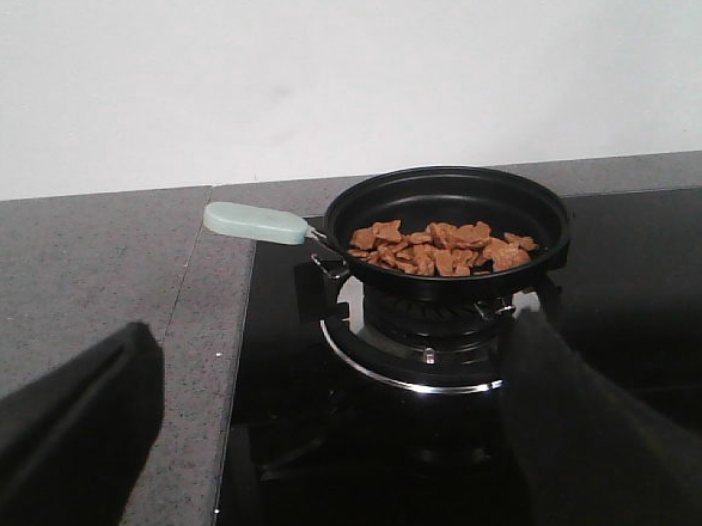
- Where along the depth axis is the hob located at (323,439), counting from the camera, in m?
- around 0.355 meters
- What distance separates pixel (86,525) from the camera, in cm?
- around 8.4 centimeters
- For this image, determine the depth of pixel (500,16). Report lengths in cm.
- around 59.8 centimeters
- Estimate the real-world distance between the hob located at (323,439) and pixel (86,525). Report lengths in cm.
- around 28.0 centimeters
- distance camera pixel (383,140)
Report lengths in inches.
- around 26.4 inches
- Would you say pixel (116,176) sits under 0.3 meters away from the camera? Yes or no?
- no
